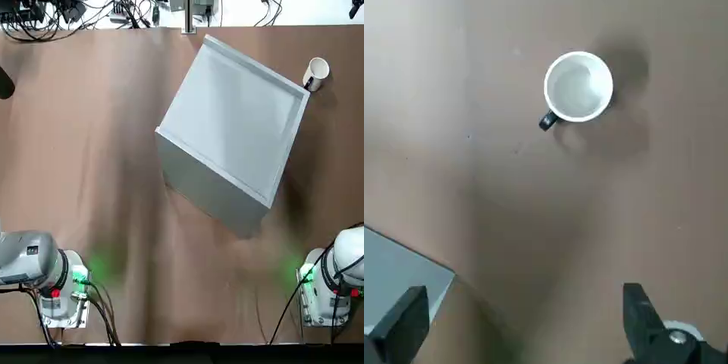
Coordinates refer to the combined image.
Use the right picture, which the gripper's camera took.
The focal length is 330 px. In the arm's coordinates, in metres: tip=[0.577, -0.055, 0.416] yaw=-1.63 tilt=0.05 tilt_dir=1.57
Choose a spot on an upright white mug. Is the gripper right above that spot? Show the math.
Upright white mug: pixel (579, 87)
Where the gripper would land: (553, 174)
Offset right in the picture ≈ 0.044 m
Offset up in the picture ≈ 0.144 m
Picture right, in the arm's axes = (cos(yaw), sin(yaw)) = (cos(-1.63), sin(-1.63)) = (-0.059, -0.998)
Picture up, in the arm's axes = (-sin(yaw), cos(yaw)) = (0.998, -0.059)
Move = offset right * picture right + offset up * picture up = 0.044 * (-0.059, -0.998) + 0.144 * (0.998, -0.059) = (0.141, -0.052) m
Goal = tip + move = (0.577, -0.055) + (0.141, -0.052) = (0.718, -0.107) m
Distance to move = sqrt(0.141^2 + (-0.052)^2) = 0.150 m
Lined up (within 0.02 m)? 0.150 >= 0.02, so no
